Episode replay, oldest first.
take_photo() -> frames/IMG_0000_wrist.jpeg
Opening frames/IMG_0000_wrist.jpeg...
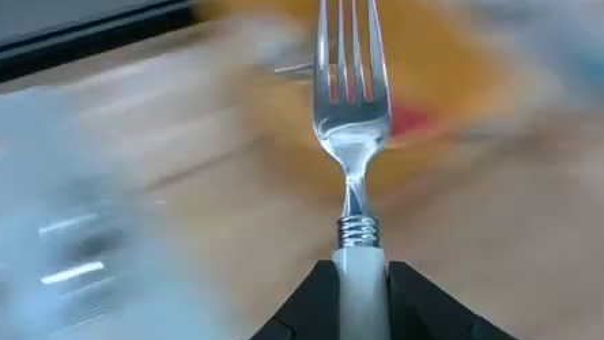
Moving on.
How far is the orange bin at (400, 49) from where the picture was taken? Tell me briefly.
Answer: Roughly 348 mm from the viewpoint.
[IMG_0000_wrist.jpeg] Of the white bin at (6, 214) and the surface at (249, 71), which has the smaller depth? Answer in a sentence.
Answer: The white bin at (6, 214) is nearer.
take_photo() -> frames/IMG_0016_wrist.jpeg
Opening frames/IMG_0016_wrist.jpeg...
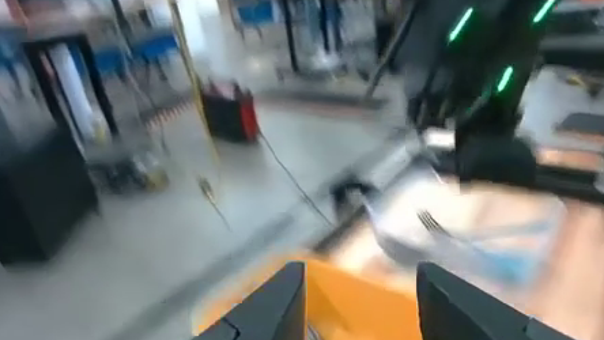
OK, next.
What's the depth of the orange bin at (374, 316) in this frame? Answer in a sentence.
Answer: I'd say 409 mm.
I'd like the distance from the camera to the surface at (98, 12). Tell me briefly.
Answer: Depth: 3203 mm.
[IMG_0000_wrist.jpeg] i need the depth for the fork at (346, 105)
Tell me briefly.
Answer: Roughly 127 mm from the viewpoint.
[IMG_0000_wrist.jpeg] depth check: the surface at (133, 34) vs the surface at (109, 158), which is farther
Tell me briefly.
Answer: Looks like the surface at (133, 34).
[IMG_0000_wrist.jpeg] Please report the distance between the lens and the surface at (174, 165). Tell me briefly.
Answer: Looks like 314 mm.
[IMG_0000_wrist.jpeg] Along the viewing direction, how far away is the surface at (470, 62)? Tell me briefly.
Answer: 295 mm.
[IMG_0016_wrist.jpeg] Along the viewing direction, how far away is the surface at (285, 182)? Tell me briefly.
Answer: About 2695 mm.
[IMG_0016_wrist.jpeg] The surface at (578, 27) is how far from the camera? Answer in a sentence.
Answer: It's roughly 939 mm from the lens.
